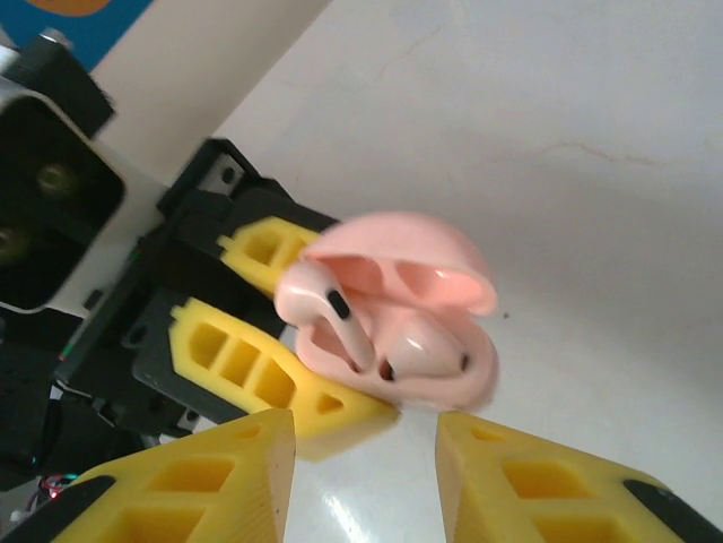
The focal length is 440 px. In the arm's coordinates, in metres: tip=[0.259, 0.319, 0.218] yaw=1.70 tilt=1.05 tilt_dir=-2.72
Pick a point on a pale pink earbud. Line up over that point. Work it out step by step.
Pale pink earbud: at (310, 294)
Where the gripper would land: (521, 487)
Gap right in the picture ≈ -0.008 m
Gap up in the picture ≈ 0.027 m
Picture right, in the arm's axes = (cos(yaw), sin(yaw)) = (cos(1.70), sin(1.70)) = (-0.129, 0.992)
Picture up, in the arm's axes = (-sin(yaw), cos(yaw)) = (-0.992, -0.129)
Move = gap right * picture right + gap up * picture up = -0.008 * (-0.129, 0.992) + 0.027 * (-0.992, -0.129) = (-0.026, -0.011) m
New position = tip + move = (0.259, 0.319) + (-0.026, -0.011) = (0.233, 0.308) m
Distance to move = sqrt((-0.026)^2 + (-0.011)^2) = 0.028 m
Lined up before the move (within 0.02 m)? 0.028 >= 0.02, so no
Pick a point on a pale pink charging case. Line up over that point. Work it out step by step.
Pale pink charging case: at (400, 265)
Where the gripper would land: (521, 487)
Gap right in the picture ≈ 0.013 m, after correcting for the viewing angle (in raw pixels, the point is left of the landing spot)
Gap up in the picture ≈ 0.032 m
Picture right, in the arm's axes = (cos(yaw), sin(yaw)) = (cos(1.70), sin(1.70)) = (-0.129, 0.992)
Picture up, in the arm's axes = (-sin(yaw), cos(yaw)) = (-0.992, -0.129)
Move = gap right * picture right + gap up * picture up = 0.013 * (-0.129, 0.992) + 0.032 * (-0.992, -0.129) = (-0.033, 0.009) m
New position = tip + move = (0.259, 0.319) + (-0.033, 0.009) = (0.226, 0.328) m
Distance to move = sqrt((-0.033)^2 + 0.009^2) = 0.034 m
Lined up before the move (within 0.02 m)? 0.034 >= 0.02, so no
